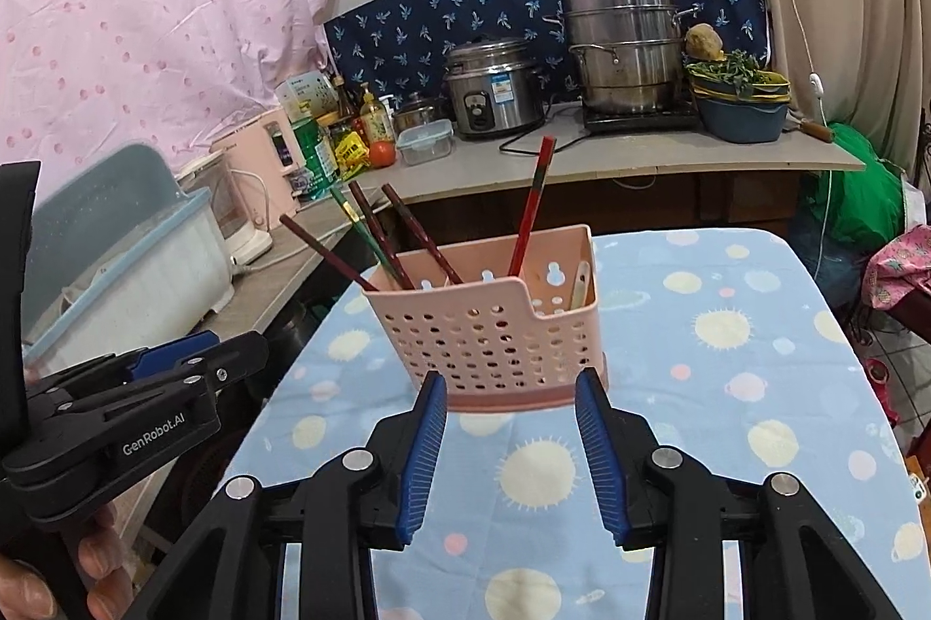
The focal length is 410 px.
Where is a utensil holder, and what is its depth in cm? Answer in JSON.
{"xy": [509, 346], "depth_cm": 32.2}
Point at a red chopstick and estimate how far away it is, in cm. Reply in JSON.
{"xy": [546, 142], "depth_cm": 26.2}
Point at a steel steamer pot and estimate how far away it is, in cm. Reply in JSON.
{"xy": [622, 24], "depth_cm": 72.3}
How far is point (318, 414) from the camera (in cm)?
40.6
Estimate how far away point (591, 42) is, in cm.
78.0
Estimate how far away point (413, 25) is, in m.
1.095
